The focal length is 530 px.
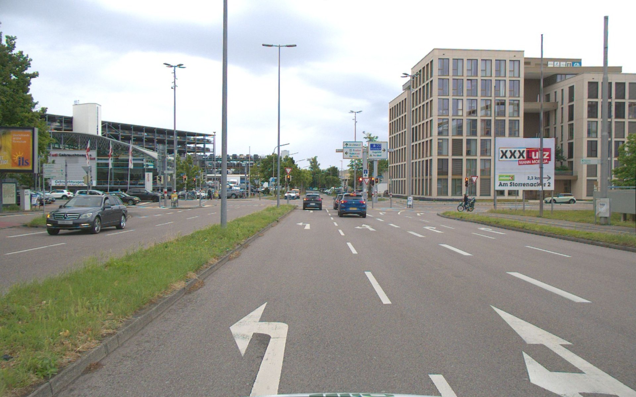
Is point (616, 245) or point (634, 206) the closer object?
point (616, 245)

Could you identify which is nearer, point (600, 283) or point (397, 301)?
point (397, 301)

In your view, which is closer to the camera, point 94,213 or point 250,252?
point 250,252

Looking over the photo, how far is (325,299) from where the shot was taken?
25.3 feet

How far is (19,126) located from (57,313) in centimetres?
4145

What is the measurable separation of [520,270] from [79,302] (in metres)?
8.45

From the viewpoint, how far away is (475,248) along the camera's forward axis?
1550 centimetres

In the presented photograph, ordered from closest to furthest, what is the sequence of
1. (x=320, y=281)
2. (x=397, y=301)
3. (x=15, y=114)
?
(x=397, y=301), (x=320, y=281), (x=15, y=114)

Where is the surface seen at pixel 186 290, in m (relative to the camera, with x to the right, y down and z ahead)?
(-2.01, 1.34, 7.91)

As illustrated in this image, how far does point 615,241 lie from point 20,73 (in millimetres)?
45552

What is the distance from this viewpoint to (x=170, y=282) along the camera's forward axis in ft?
24.7

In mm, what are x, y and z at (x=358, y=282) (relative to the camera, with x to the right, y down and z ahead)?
(608, 1430, 9201)

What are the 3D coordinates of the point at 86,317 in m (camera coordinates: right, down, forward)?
(-2.29, 1.12, 5.17)

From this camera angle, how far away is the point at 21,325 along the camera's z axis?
538cm

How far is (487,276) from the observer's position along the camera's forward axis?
10170 mm

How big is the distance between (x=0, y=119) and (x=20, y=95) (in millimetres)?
2562

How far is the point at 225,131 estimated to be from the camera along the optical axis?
56.2ft

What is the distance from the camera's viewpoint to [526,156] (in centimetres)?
4561

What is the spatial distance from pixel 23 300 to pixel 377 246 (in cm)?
1052

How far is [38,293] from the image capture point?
6798mm

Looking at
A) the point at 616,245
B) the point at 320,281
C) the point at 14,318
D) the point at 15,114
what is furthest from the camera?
the point at 15,114

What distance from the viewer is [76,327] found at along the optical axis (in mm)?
5146

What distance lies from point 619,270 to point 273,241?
9283mm
